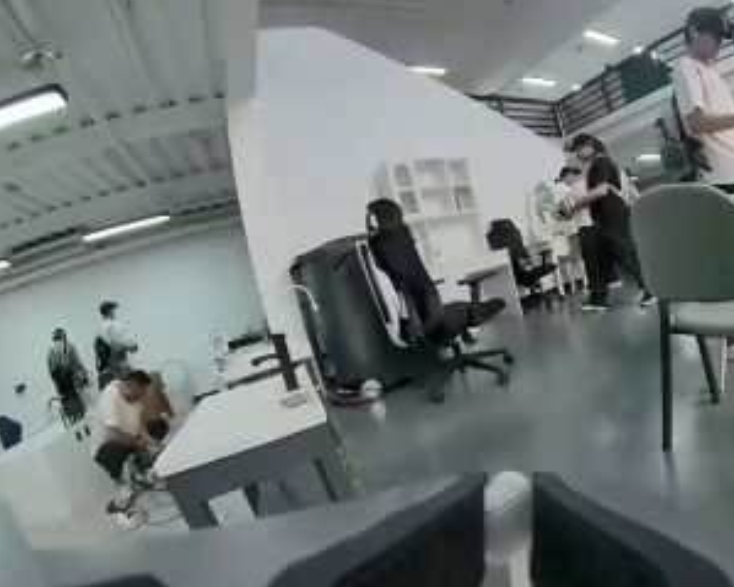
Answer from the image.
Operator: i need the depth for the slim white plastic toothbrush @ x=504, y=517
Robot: 0.09 m, roughly.
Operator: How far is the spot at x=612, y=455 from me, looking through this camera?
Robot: Maybe 0.94 m.
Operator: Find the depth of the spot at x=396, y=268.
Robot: Depth: 2.03 m.
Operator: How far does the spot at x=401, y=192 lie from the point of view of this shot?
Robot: It's roughly 3.81 m from the lens.
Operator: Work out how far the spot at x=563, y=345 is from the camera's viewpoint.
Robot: It's about 2.26 m away.
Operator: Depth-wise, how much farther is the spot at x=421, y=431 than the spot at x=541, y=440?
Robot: 0.50 m more distance.
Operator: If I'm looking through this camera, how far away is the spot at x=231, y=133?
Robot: 2.86 m, roughly.
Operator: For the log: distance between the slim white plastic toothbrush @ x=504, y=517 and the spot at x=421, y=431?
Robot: Best guess: 1.75 m.
